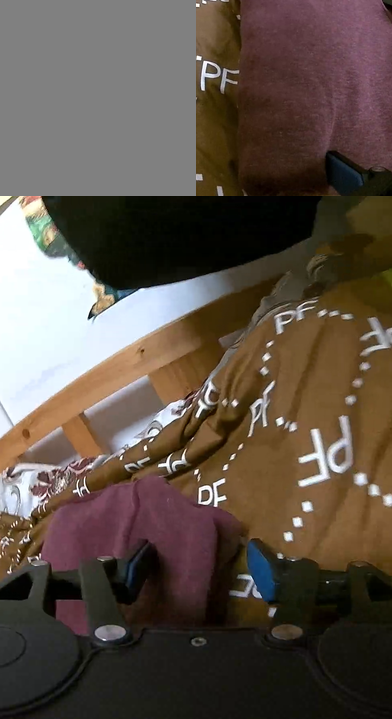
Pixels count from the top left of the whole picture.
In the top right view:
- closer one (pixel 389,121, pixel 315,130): pixel 315,130
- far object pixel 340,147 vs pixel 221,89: pixel 221,89
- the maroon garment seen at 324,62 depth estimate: 174 millimetres
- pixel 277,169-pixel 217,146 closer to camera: pixel 277,169
